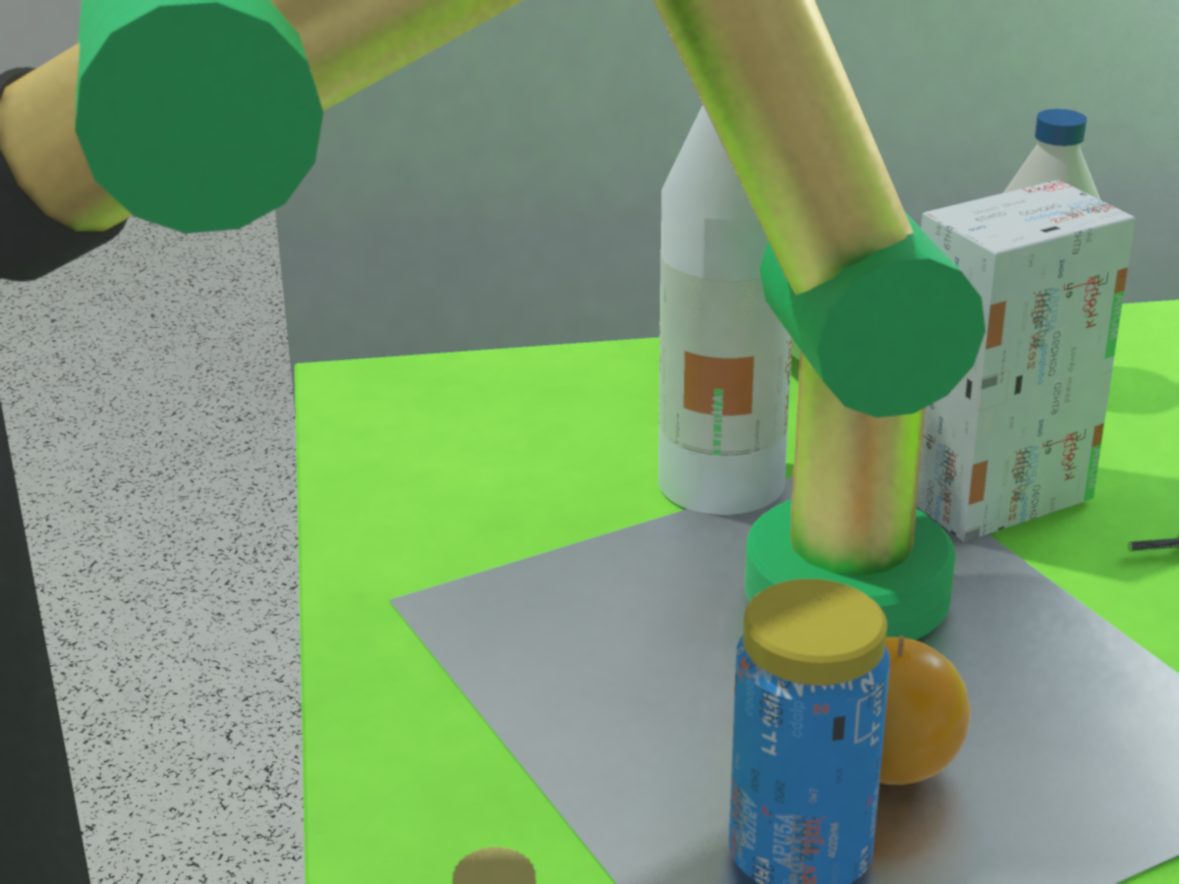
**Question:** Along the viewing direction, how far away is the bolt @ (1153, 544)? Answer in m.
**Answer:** Approximately 1.057 metres.

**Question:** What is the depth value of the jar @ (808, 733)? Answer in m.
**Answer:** It's about 0.773 metres away.

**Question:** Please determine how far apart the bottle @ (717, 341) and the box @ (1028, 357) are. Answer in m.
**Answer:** About 0.169 metres apart.

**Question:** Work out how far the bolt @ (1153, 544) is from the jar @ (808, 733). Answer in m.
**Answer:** I'd say 0.369 metres.

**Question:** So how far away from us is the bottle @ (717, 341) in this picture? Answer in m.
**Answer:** 1.041 metres, roughly.

